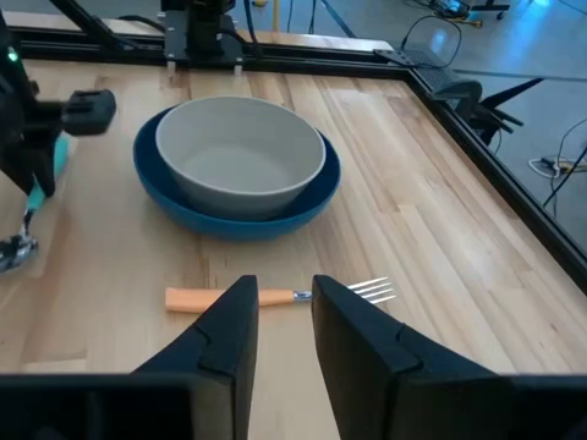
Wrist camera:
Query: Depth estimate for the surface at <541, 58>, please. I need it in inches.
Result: 155.7 inches
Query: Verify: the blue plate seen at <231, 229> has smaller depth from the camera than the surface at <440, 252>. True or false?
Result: True
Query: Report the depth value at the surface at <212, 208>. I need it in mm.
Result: 360 millimeters
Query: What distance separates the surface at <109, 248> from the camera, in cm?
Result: 35.2 centimeters
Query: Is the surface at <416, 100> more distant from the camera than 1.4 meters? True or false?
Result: False
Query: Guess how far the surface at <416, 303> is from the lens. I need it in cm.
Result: 38.2 centimeters
